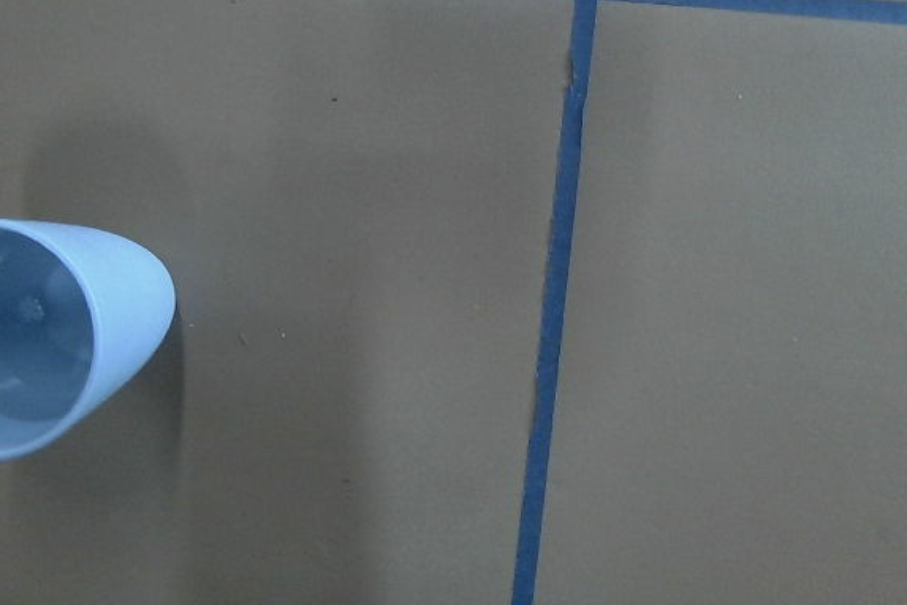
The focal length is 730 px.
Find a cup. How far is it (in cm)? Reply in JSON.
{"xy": [26, 319], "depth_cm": 31.8}
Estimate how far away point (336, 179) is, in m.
0.335
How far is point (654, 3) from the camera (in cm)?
32.7
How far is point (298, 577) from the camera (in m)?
0.342
